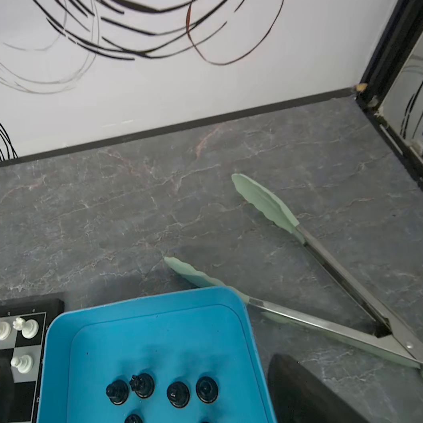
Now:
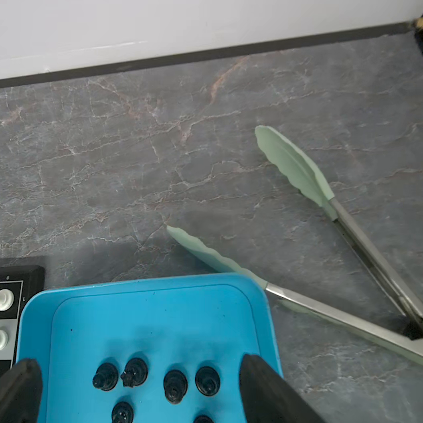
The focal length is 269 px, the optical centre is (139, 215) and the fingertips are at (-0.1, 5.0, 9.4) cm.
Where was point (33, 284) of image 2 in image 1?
[54, 314]
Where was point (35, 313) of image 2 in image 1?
[55, 335]
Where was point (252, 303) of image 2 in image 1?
[240, 317]
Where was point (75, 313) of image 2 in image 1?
[91, 338]
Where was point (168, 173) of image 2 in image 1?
[165, 217]
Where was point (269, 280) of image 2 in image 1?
[252, 296]
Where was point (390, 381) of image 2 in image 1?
[369, 379]
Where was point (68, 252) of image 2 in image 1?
[84, 287]
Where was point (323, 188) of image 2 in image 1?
[289, 218]
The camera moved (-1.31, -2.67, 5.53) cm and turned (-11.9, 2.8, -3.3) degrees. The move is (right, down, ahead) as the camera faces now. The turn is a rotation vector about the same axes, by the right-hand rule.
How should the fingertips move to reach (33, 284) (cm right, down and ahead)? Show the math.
Match in image 1: (54, 314)
Lens distortion: small, but non-square pixels can throw off triangulation
Depth ≈ 25.4 cm
Right of the camera ≈ -10.0 cm
Down from the camera ≈ 6.1 cm
Offset = (right, down, depth) - fingertips = (-10.0, 6.1, 25.4) - (-0.1, 5.0, 9.4) = (-9.9, 1.1, 16.0) cm
Would closing now pinch that exact spot? no
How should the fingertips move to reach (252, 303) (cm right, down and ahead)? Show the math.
Match in image 1: (240, 317)
Lens distortion: small
Corrected for the turn = (240, 317) rotated by (11.9, -2.8, 3.3) degrees = (216, 261)
Parallax in y = 261 - 303 = -42 px
Pixels from centre = 261 - 215 = 46 px
Depth = (focal length * move down - pixels from centre * move ahead) / parallax = (269 * (-2.67) - 46 * 5.53) / (-42) = (-718.23 - 254.38) / (-42) = -972.61 / (-42) = 23.2 cm
Right of the camera ≈ 9.7 cm
Down from the camera ≈ 7.1 cm
Offset = (right, down, depth) - fingertips = (9.7, 7.1, 23.2) - (-0.1, 5.0, 9.4) = (9.8, 2.1, 13.8) cm
Would closing now pinch that exact spot? no
